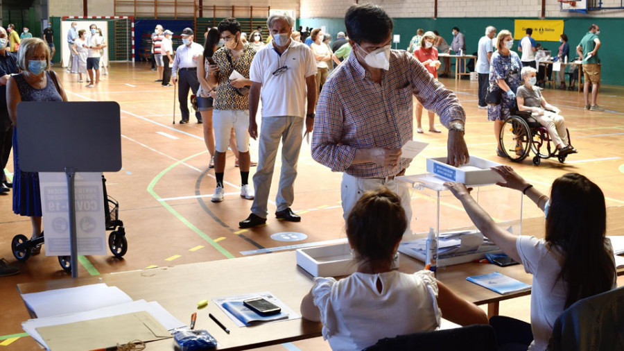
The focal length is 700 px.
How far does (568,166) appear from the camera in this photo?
382 inches

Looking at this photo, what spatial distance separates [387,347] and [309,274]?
100cm

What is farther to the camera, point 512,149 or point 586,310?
point 512,149

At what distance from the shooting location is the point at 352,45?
353 centimetres

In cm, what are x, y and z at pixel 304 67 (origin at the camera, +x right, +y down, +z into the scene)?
(-7, -101, 654)

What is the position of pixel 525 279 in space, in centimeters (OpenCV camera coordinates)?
(93, 45, 307)

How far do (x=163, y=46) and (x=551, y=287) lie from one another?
1820 centimetres

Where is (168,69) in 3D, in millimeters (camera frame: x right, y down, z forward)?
(-4328, -3217, 21188)

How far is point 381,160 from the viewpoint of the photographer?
3457 millimetres

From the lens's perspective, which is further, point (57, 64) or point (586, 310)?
point (57, 64)

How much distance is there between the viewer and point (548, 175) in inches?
353

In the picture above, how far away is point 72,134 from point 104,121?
0.18 metres

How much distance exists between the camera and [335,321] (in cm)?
233

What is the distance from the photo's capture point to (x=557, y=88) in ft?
69.1

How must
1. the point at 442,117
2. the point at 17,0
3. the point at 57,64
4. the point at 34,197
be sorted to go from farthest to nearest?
the point at 17,0
the point at 57,64
the point at 34,197
the point at 442,117

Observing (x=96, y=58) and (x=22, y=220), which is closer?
(x=22, y=220)

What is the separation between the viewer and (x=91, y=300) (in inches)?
109

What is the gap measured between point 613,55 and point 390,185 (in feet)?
64.6

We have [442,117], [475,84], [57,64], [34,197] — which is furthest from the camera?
[57,64]

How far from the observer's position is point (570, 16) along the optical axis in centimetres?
2173

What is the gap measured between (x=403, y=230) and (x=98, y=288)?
133 centimetres

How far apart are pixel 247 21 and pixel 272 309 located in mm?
33132

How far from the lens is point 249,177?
8695 mm
